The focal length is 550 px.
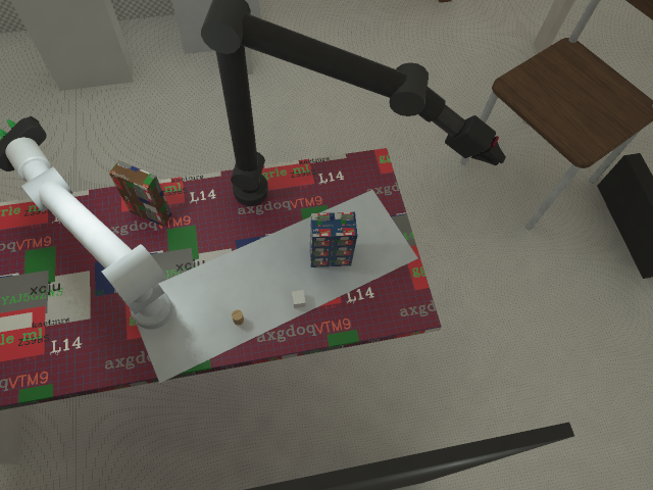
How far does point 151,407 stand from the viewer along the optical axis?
5.971 feet

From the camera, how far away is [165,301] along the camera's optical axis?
1.24 metres

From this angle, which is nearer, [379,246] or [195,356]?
[195,356]

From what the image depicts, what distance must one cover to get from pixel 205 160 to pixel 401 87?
4.582 ft

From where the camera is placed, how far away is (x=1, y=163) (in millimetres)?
1220

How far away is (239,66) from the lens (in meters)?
1.00

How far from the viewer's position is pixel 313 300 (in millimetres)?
1293

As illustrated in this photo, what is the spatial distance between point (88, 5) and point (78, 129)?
1.665ft

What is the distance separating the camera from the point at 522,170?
2.32 metres

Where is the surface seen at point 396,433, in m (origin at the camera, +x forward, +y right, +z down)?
(1.822, 0.231, 0.622)

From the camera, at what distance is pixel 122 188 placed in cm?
126.2

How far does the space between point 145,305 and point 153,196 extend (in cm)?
26.2

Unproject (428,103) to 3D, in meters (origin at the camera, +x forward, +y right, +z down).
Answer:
(1.056, 0.194, -0.270)

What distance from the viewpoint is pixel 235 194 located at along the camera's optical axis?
1383 millimetres

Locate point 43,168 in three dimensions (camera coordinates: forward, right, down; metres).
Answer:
(1.167, -0.606, -0.163)

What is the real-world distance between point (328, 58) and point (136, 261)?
48.4cm

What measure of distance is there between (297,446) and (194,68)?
66.79 inches

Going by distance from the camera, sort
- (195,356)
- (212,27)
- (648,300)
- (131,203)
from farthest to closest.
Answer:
(648,300) → (131,203) → (195,356) → (212,27)

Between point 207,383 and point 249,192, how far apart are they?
2.642 feet

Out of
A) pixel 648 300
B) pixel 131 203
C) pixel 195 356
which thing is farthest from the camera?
pixel 648 300

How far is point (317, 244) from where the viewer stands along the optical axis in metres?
1.22

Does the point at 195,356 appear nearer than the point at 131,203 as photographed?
Yes
